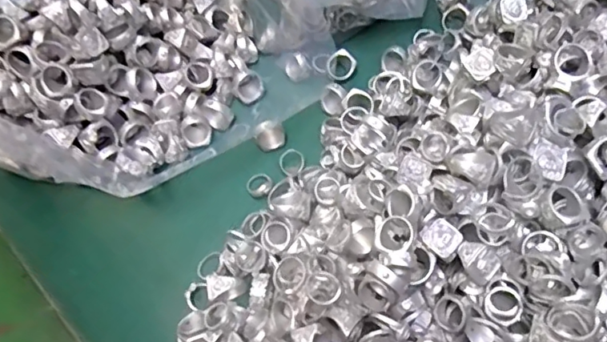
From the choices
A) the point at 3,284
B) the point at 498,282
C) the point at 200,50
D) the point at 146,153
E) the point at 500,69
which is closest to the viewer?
the point at 498,282

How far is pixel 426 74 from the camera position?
0.47m

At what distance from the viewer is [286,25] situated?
50.6cm

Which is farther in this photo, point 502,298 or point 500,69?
point 500,69

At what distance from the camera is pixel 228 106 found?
0.49 metres

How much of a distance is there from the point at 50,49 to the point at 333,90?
0.769 ft

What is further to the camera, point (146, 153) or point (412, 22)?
point (412, 22)

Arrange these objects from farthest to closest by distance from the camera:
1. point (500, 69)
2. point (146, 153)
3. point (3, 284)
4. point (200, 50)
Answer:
point (3, 284)
point (200, 50)
point (146, 153)
point (500, 69)

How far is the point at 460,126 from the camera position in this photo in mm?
366

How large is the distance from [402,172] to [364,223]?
0.04 metres

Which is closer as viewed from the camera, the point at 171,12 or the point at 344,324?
the point at 344,324

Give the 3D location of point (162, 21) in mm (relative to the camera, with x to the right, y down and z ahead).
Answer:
(-125, -133, 497)

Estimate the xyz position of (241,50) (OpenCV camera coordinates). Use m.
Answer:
(-0.056, -0.109, 0.504)

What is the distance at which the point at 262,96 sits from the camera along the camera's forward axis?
1.628 ft

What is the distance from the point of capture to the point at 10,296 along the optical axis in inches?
48.07

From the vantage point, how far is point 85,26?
1.459 ft

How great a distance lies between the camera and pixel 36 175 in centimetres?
46.0

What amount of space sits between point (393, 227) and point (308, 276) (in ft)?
0.20

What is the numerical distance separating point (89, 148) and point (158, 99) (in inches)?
2.64

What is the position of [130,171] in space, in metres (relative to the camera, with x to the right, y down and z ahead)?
(-0.132, 0.001, 0.430)

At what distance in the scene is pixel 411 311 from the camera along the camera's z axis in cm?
32.8

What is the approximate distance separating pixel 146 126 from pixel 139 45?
0.221 feet

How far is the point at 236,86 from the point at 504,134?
0.24m
